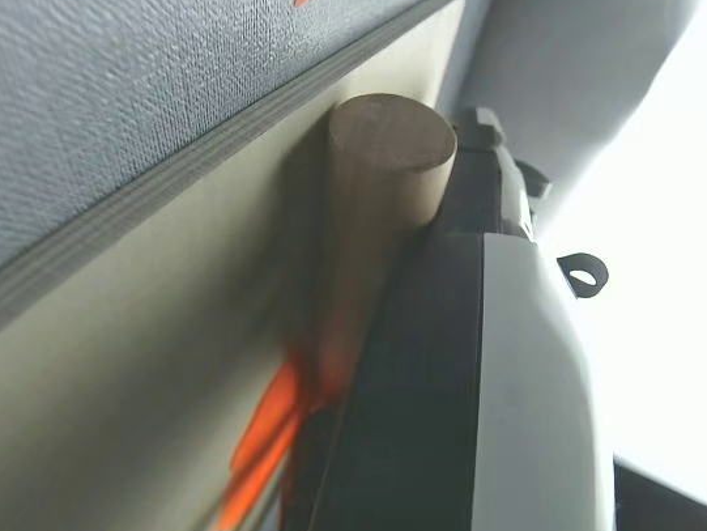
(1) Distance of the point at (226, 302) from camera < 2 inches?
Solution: no
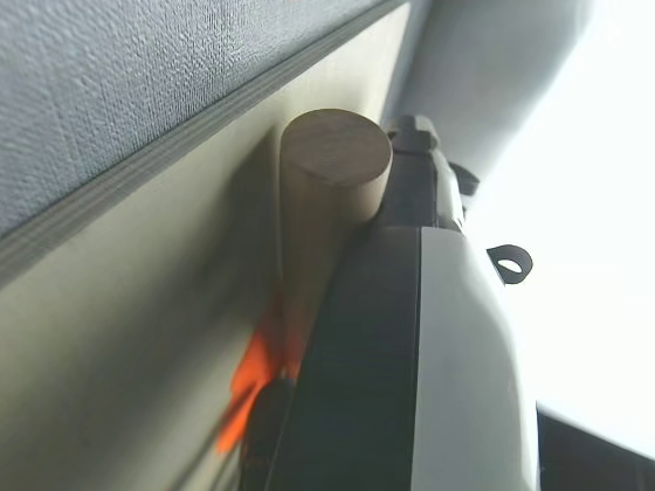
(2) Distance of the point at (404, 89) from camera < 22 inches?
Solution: yes
